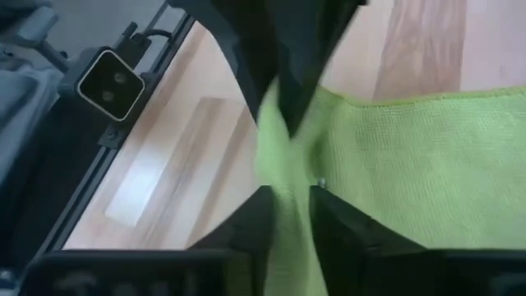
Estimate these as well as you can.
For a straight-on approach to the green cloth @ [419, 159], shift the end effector 3 inches right and 0 inches up.
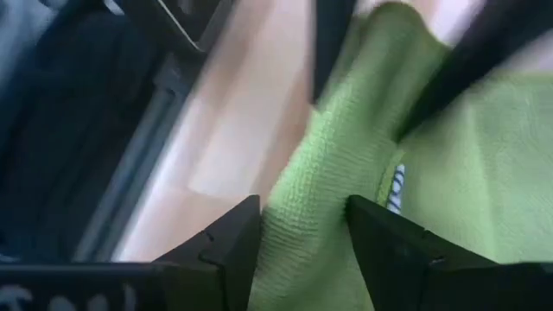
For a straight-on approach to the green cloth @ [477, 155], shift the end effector 3 inches right and 1 inch up.
